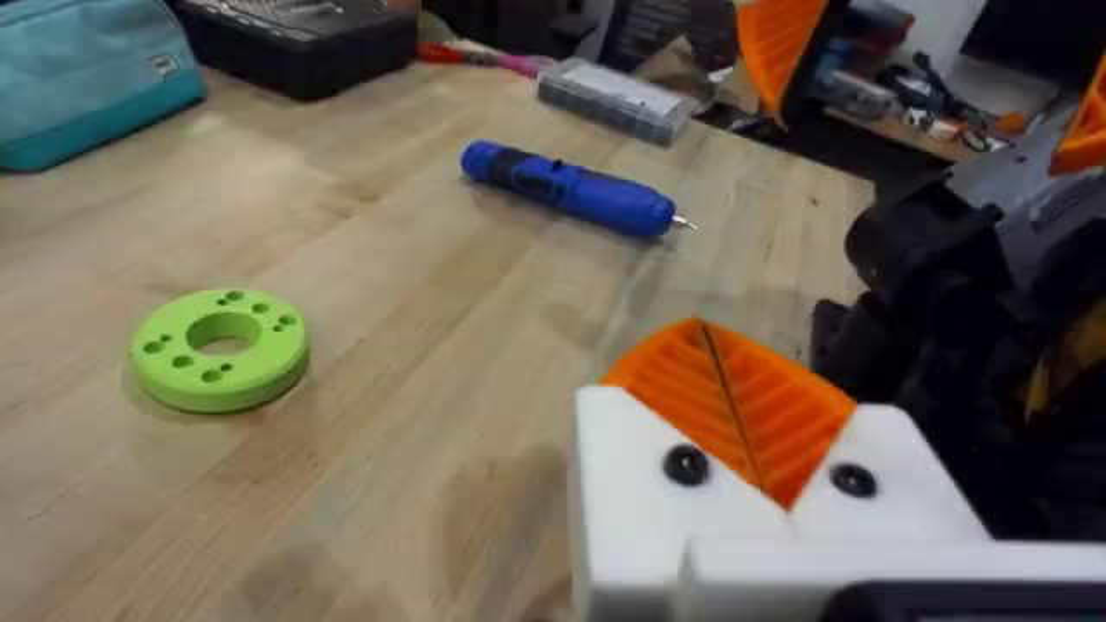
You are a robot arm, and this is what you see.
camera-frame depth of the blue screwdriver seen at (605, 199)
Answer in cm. Roughly 56.5 centimetres
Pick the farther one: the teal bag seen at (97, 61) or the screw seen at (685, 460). The teal bag
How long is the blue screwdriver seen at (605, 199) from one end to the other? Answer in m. Roughly 0.235 metres
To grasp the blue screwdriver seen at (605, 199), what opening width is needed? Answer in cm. Roughly 4.2 centimetres
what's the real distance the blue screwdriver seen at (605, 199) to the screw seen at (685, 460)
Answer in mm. Roughly 472 millimetres
